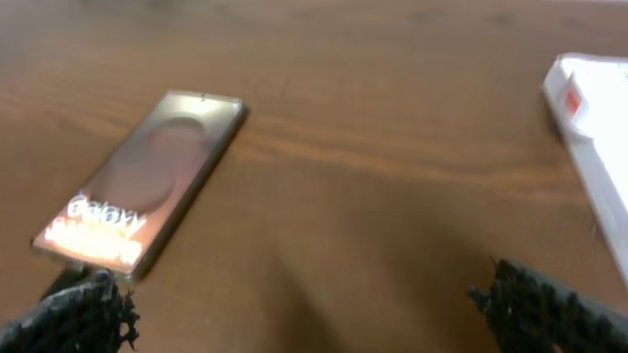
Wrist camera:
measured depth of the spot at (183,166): 251 mm
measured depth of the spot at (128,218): 223 mm
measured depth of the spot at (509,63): 351 mm
